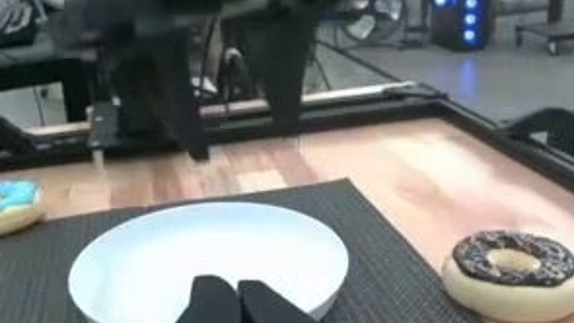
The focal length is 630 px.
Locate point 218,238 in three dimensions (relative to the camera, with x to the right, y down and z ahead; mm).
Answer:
(-57, 63, 513)

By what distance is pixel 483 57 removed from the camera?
4.49 metres

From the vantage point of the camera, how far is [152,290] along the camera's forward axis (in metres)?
0.44

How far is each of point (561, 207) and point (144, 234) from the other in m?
0.34

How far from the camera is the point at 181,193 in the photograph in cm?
62.0

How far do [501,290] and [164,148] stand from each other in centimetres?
44.9

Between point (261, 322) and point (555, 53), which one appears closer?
point (261, 322)

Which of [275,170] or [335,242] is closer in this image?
[335,242]

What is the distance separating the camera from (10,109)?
1080 millimetres

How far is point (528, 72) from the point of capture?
13.520 feet

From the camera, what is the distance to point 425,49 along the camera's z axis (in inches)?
182.28

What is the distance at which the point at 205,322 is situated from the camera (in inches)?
3.36

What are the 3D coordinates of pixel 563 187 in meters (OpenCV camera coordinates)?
(0.238, 0.024, 0.602)

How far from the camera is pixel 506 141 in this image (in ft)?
2.26

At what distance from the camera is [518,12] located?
4.19 m

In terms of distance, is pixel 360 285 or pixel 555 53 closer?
pixel 360 285

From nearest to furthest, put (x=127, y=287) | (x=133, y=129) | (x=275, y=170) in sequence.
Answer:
(x=127, y=287)
(x=275, y=170)
(x=133, y=129)

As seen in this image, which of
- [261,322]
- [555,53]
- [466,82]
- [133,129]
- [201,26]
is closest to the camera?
[261,322]

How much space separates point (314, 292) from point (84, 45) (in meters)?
0.21

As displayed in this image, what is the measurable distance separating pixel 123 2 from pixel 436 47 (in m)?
4.43

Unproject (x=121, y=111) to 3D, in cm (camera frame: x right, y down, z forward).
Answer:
(-20.2, -6.1, 75.4)

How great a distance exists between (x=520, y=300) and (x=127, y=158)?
1.542 ft

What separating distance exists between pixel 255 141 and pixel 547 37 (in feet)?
13.15
